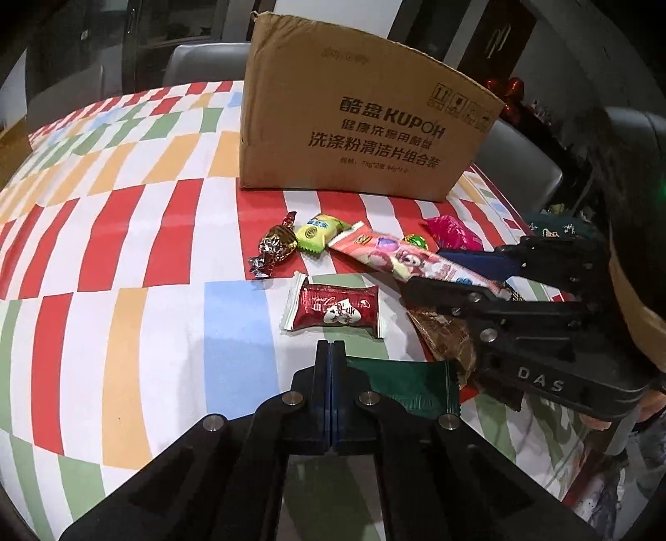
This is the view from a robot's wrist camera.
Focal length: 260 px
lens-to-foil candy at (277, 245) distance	0.158 meters.
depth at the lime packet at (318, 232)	0.180 meters.
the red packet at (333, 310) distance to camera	0.143 meters.
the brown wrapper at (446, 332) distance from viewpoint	0.148 meters.
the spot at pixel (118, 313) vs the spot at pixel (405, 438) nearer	The spot at pixel (405, 438).
